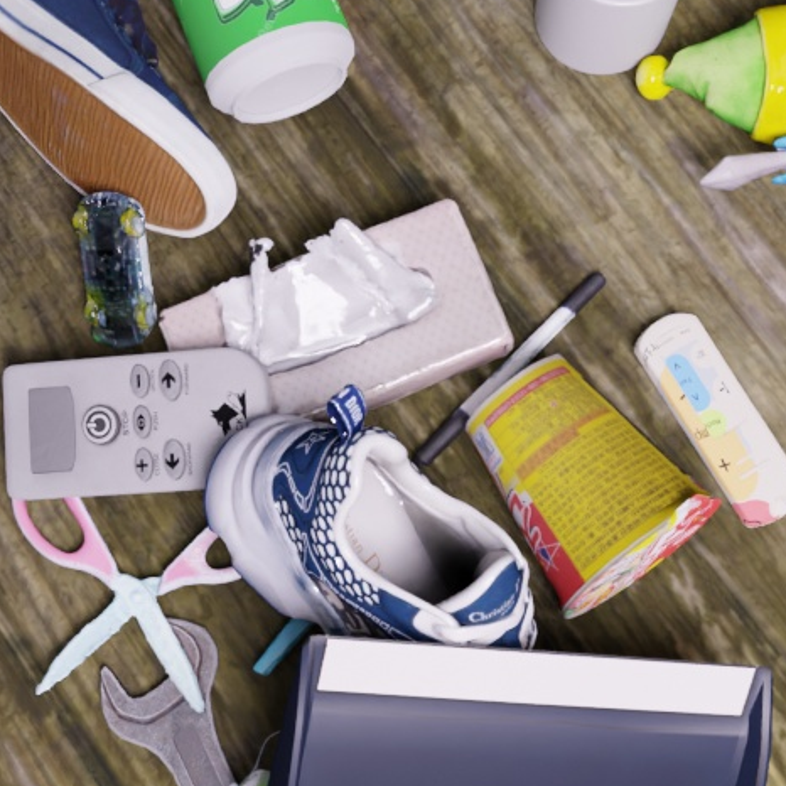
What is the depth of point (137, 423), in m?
0.820
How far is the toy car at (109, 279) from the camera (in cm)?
87.0
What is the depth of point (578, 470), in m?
0.765
